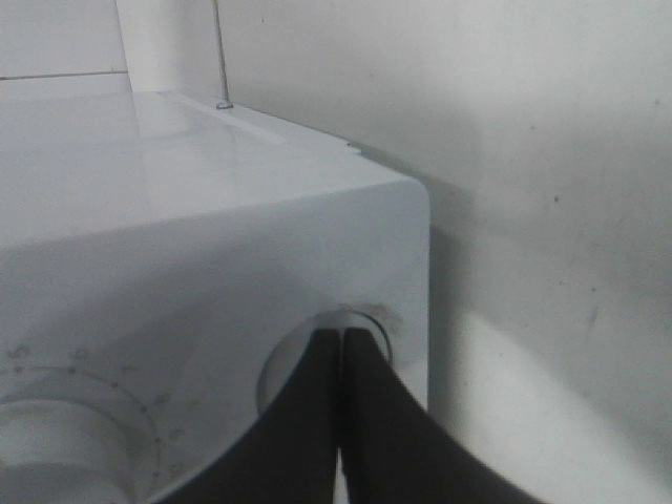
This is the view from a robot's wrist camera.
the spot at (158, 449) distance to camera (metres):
0.105
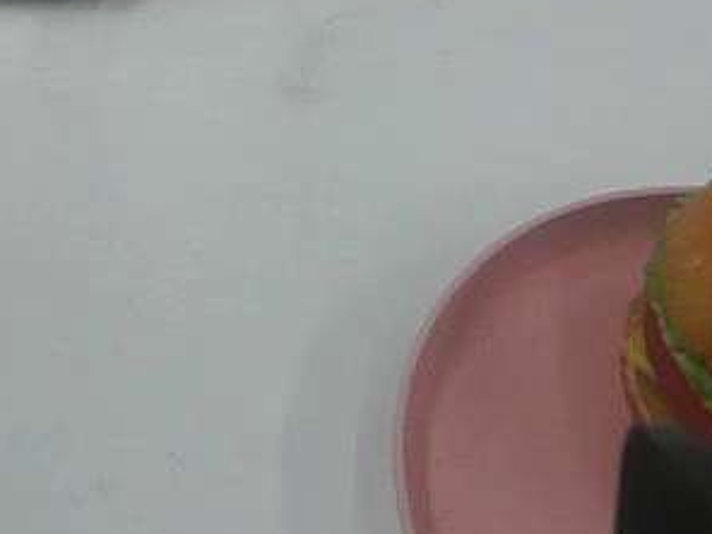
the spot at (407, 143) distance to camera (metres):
0.483
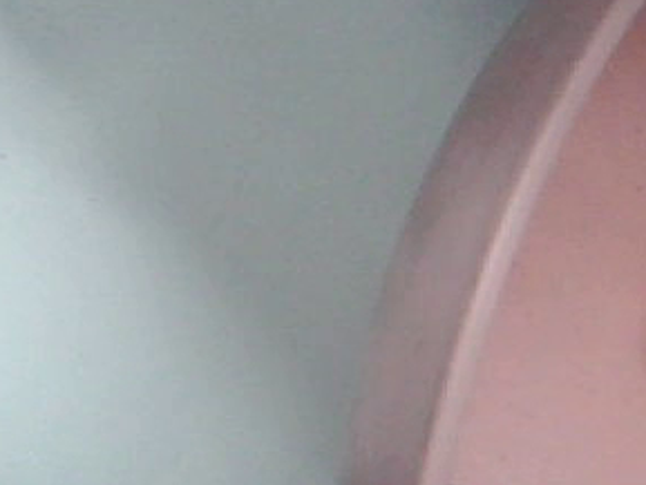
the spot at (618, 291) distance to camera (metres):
0.158
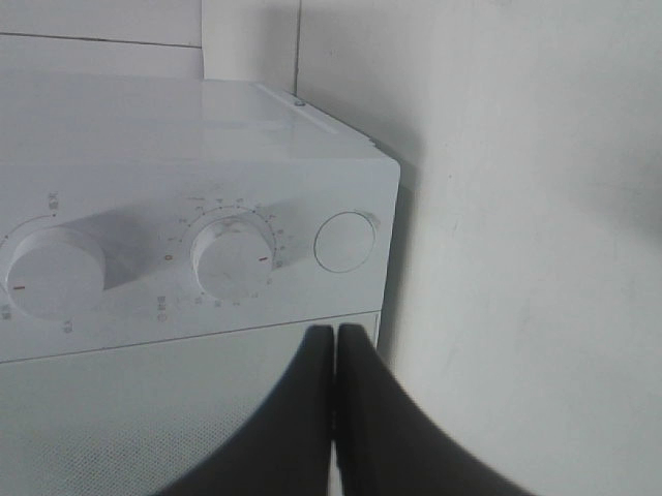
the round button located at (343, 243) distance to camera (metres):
0.280
